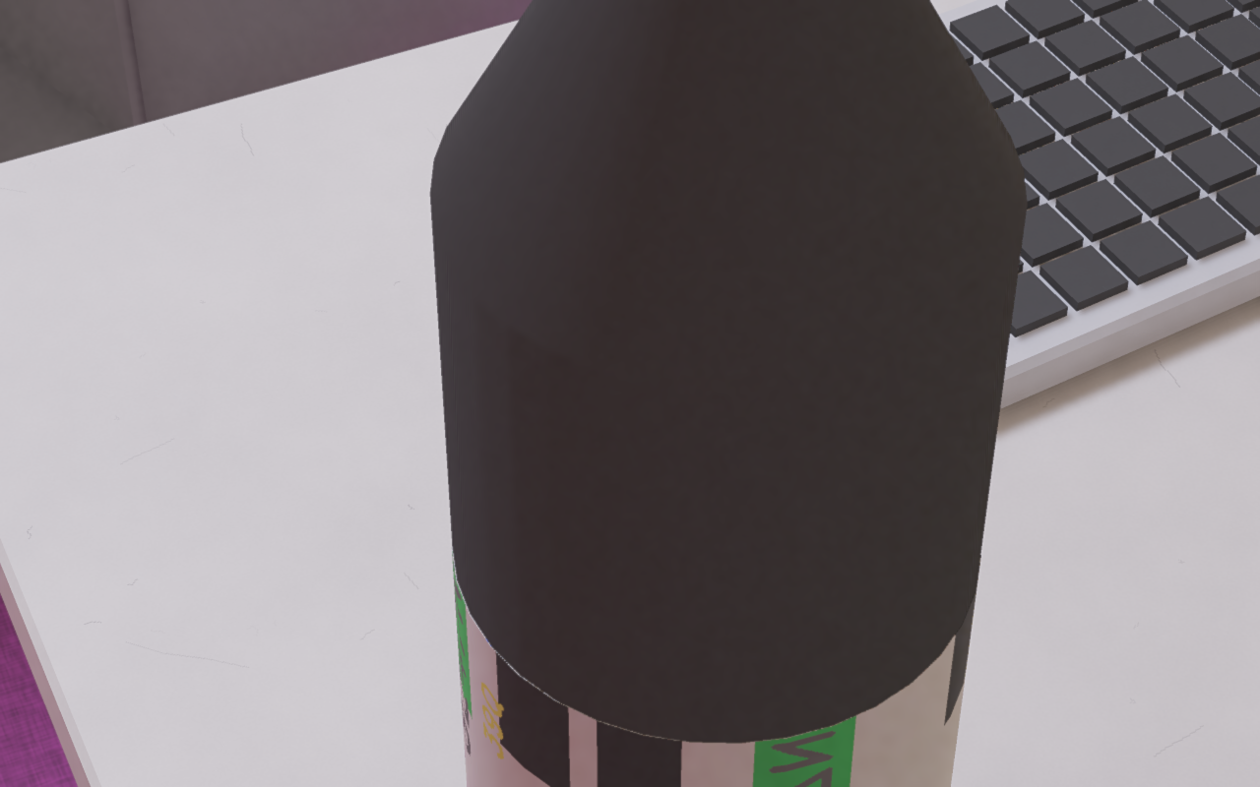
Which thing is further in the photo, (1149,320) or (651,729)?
(1149,320)

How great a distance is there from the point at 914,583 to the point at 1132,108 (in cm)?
37.0

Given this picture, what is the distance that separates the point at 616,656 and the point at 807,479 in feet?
0.163

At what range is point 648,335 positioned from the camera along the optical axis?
390 millimetres

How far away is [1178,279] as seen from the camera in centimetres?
72.9

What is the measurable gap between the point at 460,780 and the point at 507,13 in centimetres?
82.9

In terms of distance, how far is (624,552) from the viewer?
41.8 centimetres

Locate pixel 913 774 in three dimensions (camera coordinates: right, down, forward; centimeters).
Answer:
(4.7, 6.3, 47.5)

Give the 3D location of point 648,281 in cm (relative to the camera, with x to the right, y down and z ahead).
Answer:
(0.2, -1.5, 38.8)

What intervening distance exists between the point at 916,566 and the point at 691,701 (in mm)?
41

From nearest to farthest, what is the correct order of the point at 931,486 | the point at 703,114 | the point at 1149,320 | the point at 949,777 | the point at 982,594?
the point at 703,114, the point at 931,486, the point at 949,777, the point at 982,594, the point at 1149,320

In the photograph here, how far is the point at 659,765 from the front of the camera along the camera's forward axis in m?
0.451

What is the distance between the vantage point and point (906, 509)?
420 millimetres

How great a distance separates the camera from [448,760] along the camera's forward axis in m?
0.637

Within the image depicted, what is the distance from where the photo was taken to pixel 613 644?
434 millimetres

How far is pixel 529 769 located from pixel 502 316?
3.98 inches

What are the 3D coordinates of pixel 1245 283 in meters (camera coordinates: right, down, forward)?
(0.158, -0.028, 0.735)

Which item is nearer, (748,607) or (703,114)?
(703,114)

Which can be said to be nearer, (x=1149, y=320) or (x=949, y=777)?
(x=949, y=777)

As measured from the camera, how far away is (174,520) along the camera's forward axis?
0.689 m

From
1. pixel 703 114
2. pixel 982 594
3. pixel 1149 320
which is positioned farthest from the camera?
pixel 1149 320

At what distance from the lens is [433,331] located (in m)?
0.736

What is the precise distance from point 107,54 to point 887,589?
4.153 feet
